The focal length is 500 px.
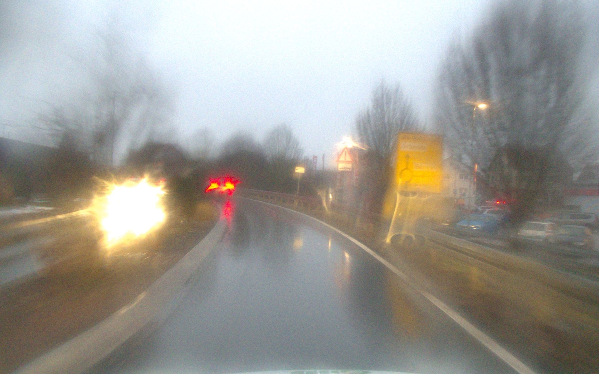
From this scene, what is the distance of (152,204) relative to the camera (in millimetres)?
7498

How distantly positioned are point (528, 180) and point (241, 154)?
157 feet

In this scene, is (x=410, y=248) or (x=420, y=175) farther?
(x=420, y=175)

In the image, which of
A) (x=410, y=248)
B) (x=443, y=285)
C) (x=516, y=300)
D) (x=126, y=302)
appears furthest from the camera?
(x=410, y=248)

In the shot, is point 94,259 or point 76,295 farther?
point 94,259

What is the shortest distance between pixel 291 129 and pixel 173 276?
4304cm

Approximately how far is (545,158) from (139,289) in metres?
10.4

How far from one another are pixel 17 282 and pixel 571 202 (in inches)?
489

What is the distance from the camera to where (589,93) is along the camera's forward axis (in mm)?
13642

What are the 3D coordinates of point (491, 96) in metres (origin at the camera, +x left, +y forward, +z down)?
(-4.60, 12.37, -2.06)

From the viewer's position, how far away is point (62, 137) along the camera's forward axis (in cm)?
691

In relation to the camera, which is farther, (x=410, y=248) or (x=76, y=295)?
(x=410, y=248)

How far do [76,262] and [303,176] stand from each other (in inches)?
1038

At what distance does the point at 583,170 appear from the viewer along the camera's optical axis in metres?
13.0

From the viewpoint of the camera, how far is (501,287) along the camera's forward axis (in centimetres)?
751

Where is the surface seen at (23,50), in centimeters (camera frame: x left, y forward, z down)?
(352, 631, -159)

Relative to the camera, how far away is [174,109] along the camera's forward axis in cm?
751

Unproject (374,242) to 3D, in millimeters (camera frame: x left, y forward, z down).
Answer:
(-1957, 14030, 1548)

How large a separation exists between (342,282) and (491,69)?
485 inches

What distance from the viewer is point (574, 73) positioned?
11390 mm

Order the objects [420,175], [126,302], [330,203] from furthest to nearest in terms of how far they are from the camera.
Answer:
1. [330,203]
2. [420,175]
3. [126,302]

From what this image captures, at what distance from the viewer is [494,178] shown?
13.9m

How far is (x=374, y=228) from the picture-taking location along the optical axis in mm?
18309
